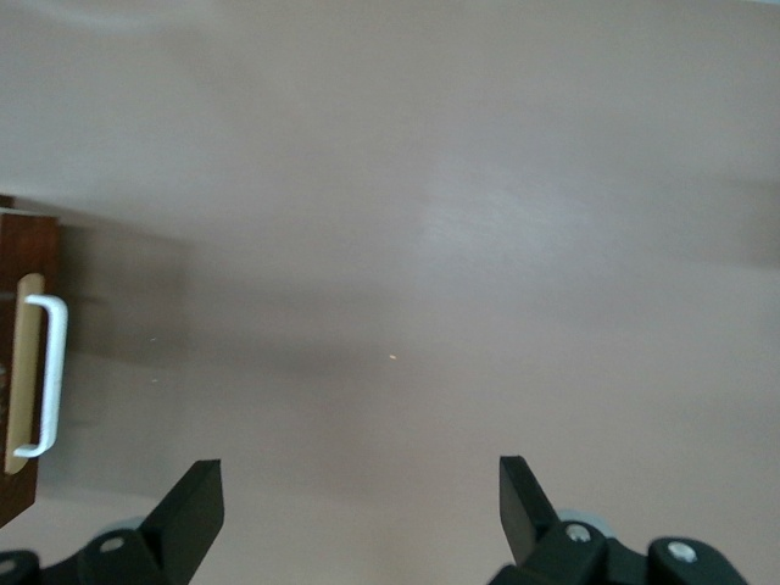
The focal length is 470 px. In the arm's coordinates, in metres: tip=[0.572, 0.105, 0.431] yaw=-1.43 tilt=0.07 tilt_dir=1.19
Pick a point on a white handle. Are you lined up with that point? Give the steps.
White handle: at (55, 307)
Spot straight below the gripper: (403, 314)
Gap right in the image ≈ -0.340 m
Gap up in the image ≈ 0.026 m
Image right, in the arm's axes = (cos(yaw), sin(yaw)) = (cos(-1.43), sin(-1.43)) = (0.140, -0.990)
Image up, in the arm's axes = (-sin(yaw), cos(yaw)) = (0.990, 0.140)
Move = gap right × image right + gap up × image up = -0.340 × (0.140, -0.990) + 0.026 × (0.990, 0.140) = (-0.022, 0.340) m
Goal = tip + move = (0.572, 0.105) + (-0.022, 0.340) = (0.550, 0.445) m
Length of the move = √((-0.022)² + 0.340²) = 0.341 m
Lined up (within 0.02 m)? 0.341 ≥ 0.02, so no
